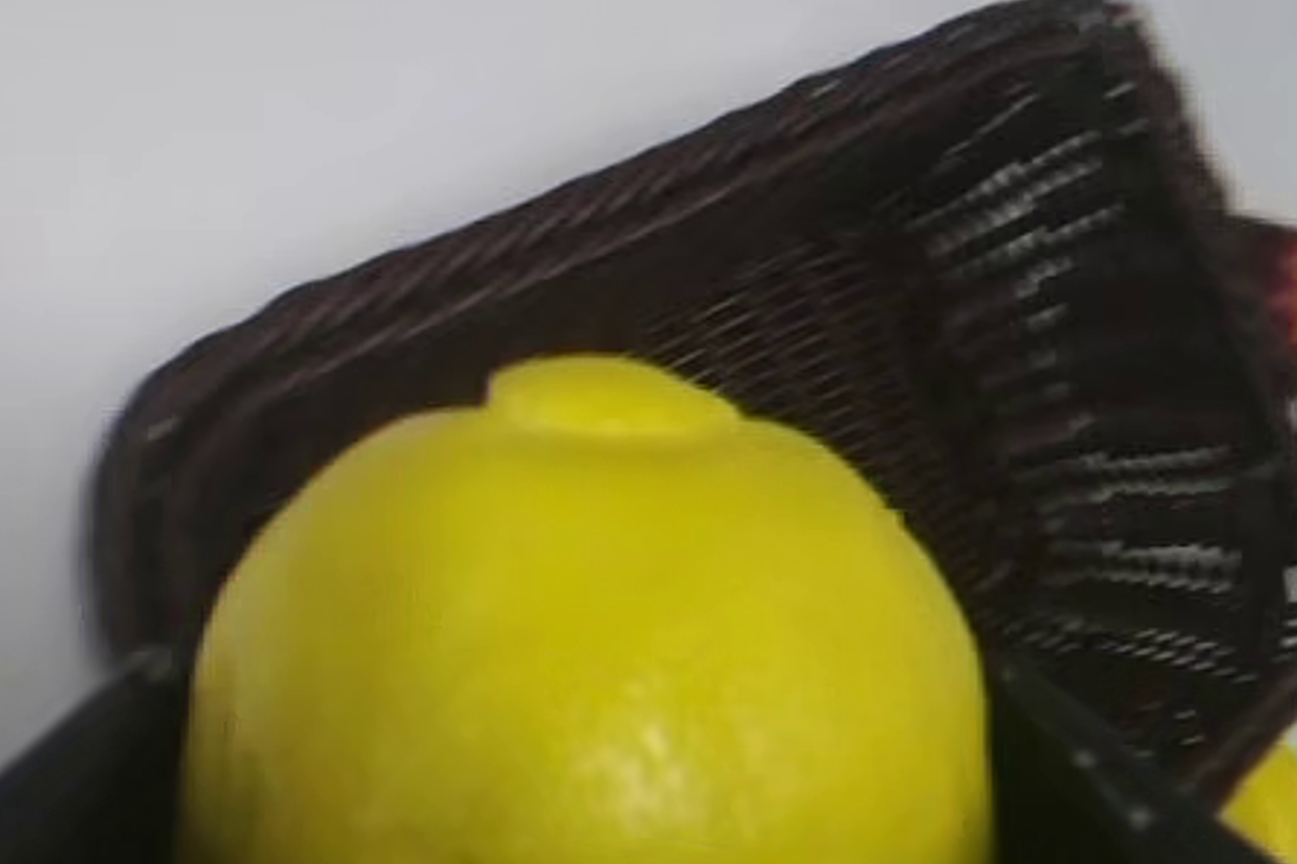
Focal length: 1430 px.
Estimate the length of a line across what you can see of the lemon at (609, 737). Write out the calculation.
Actual span ≈ 5.7 cm
Opposite edges: (190, 737), (984, 737)
Span in the image = 984 - 190 = 794 px
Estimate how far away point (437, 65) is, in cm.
40.7
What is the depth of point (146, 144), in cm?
36.3
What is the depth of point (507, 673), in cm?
8.8
